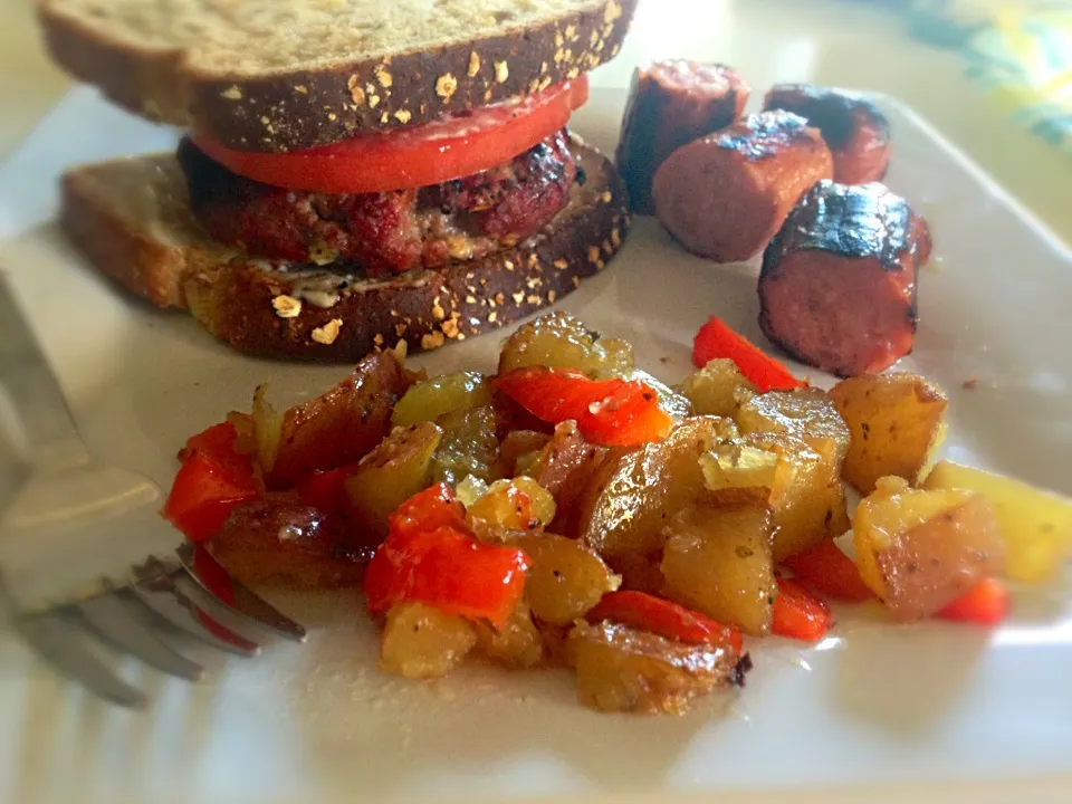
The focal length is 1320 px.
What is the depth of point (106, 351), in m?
0.263
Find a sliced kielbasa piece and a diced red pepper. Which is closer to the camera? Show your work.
Sliced kielbasa piece: pixel (844, 279), depth ≈ 25.9 cm
Diced red pepper: pixel (590, 404), depth ≈ 21.7 cm
Depths: 21.7 < 25.9
Closer to the camera: diced red pepper
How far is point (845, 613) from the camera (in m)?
0.209
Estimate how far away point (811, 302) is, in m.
0.265
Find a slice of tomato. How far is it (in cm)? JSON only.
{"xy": [412, 146], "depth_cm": 26.3}
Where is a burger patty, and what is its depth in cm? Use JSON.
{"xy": [385, 213], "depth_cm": 26.4}
